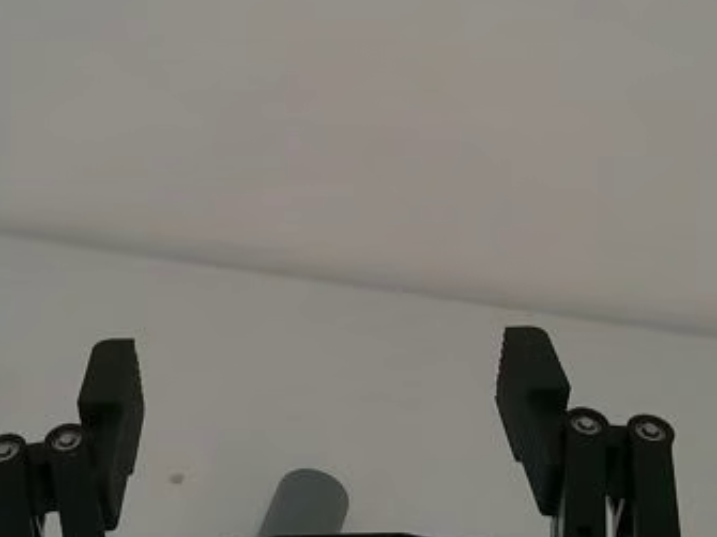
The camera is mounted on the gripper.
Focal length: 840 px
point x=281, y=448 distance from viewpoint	36.7 centimeters
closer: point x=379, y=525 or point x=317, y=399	point x=379, y=525
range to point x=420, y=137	43.9 centimeters
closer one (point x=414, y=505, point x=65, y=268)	point x=414, y=505
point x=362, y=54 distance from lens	42.1 centimeters
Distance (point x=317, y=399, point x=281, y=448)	3.7 centimeters
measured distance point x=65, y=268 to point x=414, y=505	25.0 centimeters
